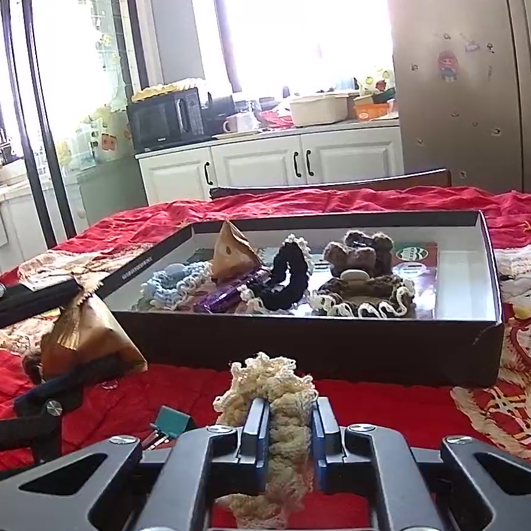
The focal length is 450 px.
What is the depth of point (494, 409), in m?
0.214
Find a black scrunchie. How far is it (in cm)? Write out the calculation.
Location: (289, 262)
Endpoints: (263, 305), (304, 255)
Span in pixels = √((304 - 263)² + (305 - 255)²) = 65 px
Physical span ≈ 5.1 cm
Distance from the camera = focal length · physical span / span in pixels = 450 · 5.1 / 65 = 35.3 cm
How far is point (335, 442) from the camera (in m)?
0.099
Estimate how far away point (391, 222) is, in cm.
42.6
